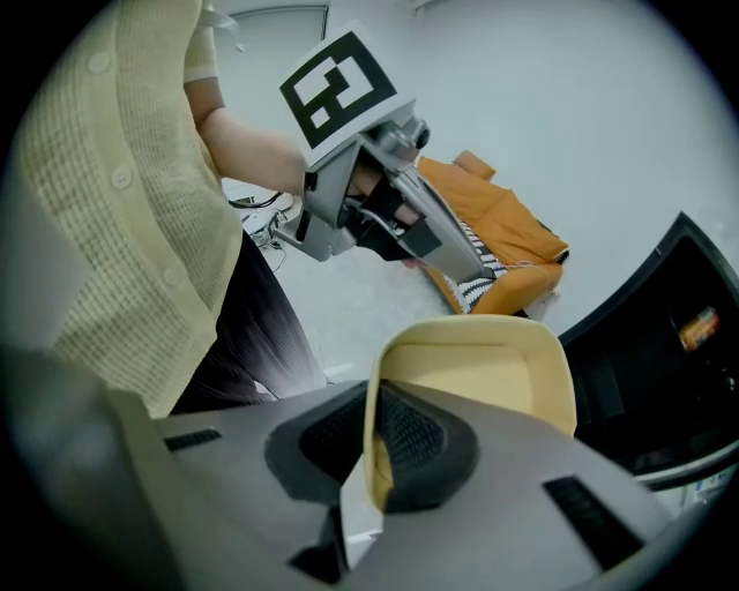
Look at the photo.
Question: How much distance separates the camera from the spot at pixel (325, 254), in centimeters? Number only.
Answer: 14

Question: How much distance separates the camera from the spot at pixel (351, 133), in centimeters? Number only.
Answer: 7

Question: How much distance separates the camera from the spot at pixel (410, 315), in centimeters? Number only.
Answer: 107

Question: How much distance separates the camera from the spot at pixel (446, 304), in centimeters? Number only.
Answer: 115

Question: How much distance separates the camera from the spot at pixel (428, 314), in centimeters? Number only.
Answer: 109

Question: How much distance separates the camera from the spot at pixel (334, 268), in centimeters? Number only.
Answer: 124

